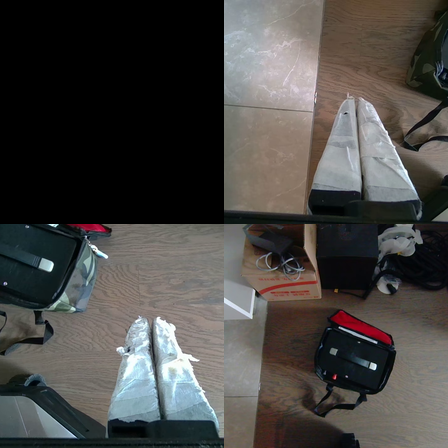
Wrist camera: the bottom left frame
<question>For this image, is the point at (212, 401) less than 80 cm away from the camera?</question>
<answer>yes</answer>
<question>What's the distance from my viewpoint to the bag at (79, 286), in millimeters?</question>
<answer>It's 541 mm away.</answer>
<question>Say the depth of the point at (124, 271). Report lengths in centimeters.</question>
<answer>Roughly 60.7 cm from the viewpoint.</answer>
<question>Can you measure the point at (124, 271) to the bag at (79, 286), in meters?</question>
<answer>Roughly 0.154 m.</answer>
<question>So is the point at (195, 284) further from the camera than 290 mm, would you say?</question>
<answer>yes</answer>
